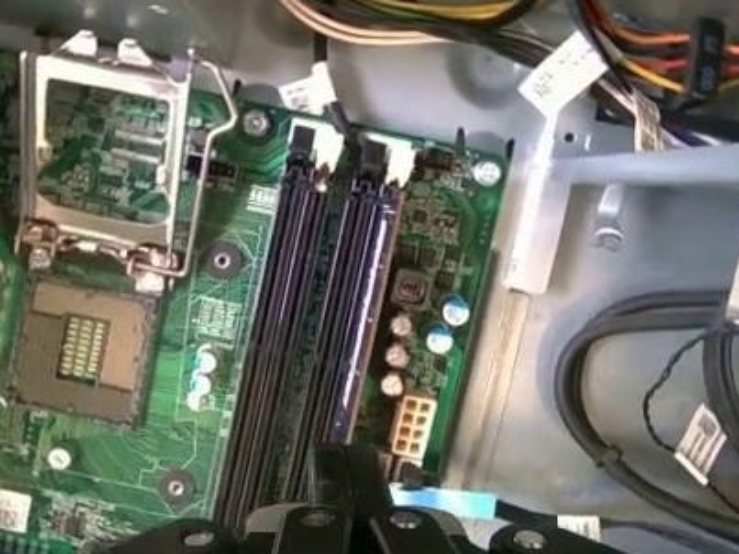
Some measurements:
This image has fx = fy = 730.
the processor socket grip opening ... 41 mm
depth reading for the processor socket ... 227 mm
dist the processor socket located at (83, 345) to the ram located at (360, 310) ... 88 mm
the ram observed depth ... 212 mm
